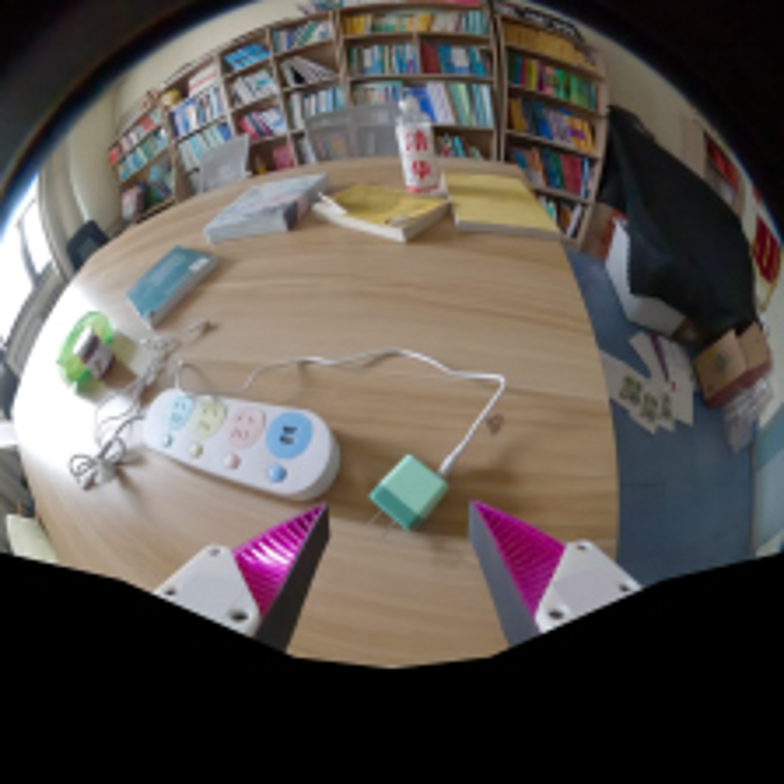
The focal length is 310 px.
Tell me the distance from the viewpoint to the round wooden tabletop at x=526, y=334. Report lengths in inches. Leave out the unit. 12.0
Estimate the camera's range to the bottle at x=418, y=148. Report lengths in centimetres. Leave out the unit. 38.6
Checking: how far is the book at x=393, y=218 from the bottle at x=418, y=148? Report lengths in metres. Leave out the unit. 0.152
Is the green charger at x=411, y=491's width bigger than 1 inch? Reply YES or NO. YES
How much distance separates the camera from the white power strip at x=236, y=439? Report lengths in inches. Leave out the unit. 9.2
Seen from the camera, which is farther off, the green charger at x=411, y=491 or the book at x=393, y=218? book
